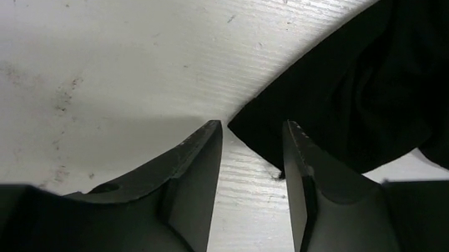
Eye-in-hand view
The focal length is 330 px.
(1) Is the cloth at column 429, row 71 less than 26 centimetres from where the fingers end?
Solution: Yes
